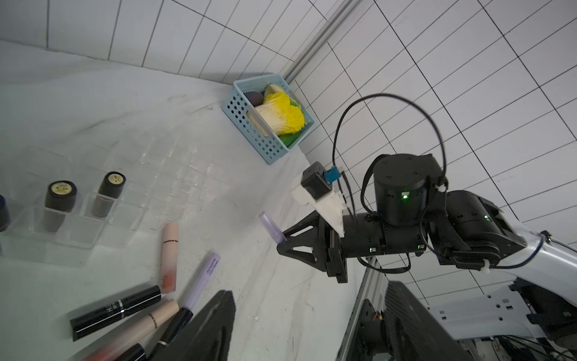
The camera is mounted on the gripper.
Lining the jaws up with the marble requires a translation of 13.2 in to the left and 2.0 in up.
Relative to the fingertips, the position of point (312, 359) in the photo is lower.
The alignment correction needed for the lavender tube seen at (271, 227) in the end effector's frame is 1.6 in to the left and 4.3 in down.
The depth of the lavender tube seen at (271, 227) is 12.1 in.
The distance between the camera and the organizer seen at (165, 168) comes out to 13.9 in.
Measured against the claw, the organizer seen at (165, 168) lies left.
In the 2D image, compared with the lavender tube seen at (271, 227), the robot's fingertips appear lower.
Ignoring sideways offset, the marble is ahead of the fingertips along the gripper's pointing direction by 10.1 in.
